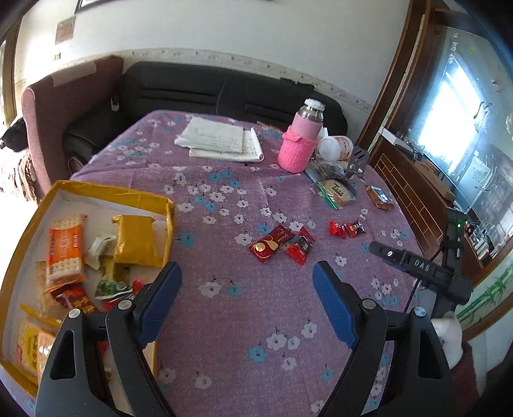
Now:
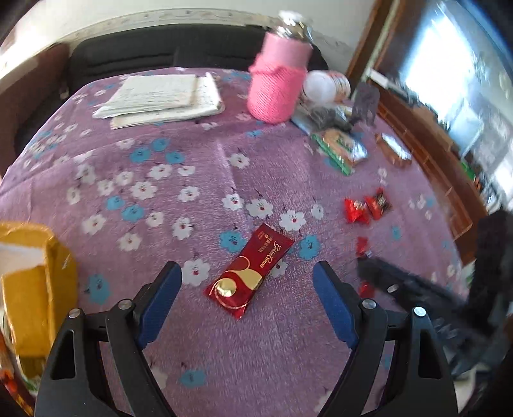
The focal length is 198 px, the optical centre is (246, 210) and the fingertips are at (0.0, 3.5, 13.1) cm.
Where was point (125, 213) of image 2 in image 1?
[206, 206]
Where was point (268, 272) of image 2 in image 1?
[281, 245]
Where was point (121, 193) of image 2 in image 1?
[203, 196]
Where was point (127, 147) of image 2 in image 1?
[208, 171]
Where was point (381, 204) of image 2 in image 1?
[355, 228]
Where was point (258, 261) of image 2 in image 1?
[276, 239]
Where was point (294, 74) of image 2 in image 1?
[309, 143]
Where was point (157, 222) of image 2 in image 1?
[225, 213]
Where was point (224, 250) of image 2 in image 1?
[259, 232]
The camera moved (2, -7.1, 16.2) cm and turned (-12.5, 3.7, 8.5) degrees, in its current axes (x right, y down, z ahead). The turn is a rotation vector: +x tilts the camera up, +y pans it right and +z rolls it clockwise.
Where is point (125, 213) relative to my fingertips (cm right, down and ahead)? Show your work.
Same point in image 1: (206, 206)
Lens distortion: too large to triangulate
Depth ~ 16.5 cm
Right of the camera ~ -11.7 cm
Down from the camera ~ 0.3 cm
From the fingertips = (right, down, depth) - fingertips = (-11.7, 0.3, 16.5) - (0.0, 3.5, 13.1) = (-11.7, -3.2, 3.4) cm
Is that point where the fingertips would close? no
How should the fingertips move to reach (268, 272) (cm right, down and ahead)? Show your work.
Same point in image 1: (281, 245)
Lens distortion: small
With the camera's turn undone = (281, 245) rotated by (12.5, -3.7, -8.5) degrees = (269, 197)
Shift in y = 197 - 272 = -75 px
Pixels from centre = 197 - 210 = -13 px
Depth = (focal length * move down - pixels from centre * move ahead) / shift = (198 * (-7.1) - (-13) * 16.2) / (-75) = (-1405.8 - (-210.6)) / (-75) = -1195.2 / (-75) = 15.9 cm
Right of the camera ~ 1.8 cm
Down from the camera ~ 5.2 cm
From the fingertips = (right, down, depth) - fingertips = (1.8, 5.2, 15.9) - (0.0, 3.5, 13.1) = (1.8, 1.7, 2.8) cm
Is that point where the fingertips would close? no
